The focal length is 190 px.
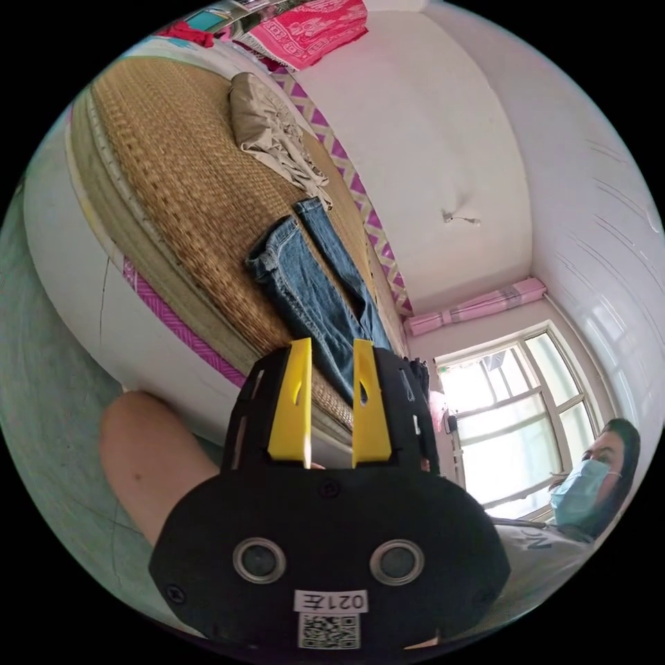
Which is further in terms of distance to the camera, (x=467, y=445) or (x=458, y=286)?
(x=458, y=286)

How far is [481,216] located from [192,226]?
3730mm

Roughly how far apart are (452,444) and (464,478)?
20.22 inches

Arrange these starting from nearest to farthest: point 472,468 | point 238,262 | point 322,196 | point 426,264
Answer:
point 238,262, point 322,196, point 472,468, point 426,264

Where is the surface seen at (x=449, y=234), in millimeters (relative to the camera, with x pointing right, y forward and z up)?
(1856, 2548, 1661)

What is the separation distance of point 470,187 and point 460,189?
0.182 m

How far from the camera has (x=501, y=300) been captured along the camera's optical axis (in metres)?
2.702

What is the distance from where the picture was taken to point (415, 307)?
11.847ft

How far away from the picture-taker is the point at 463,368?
285.4 cm

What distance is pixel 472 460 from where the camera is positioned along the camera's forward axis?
6.407ft

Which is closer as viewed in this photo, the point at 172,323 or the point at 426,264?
the point at 172,323

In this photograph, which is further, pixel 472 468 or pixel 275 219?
pixel 472 468

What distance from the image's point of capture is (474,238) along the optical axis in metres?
2.497

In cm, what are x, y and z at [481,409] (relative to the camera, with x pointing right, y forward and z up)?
(219.1, 229.4, -105.8)

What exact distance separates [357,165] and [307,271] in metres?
2.784

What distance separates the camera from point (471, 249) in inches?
103.81

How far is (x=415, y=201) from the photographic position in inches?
90.42

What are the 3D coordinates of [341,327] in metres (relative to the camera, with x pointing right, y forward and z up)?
(0.018, 0.450, 0.025)

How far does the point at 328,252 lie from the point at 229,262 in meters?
0.391

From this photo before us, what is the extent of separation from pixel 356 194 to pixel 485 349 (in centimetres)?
322.3

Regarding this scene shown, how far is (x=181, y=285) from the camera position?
5.96 inches

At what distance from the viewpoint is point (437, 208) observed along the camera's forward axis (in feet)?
7.541

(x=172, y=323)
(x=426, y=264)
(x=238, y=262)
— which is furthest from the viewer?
(x=426, y=264)
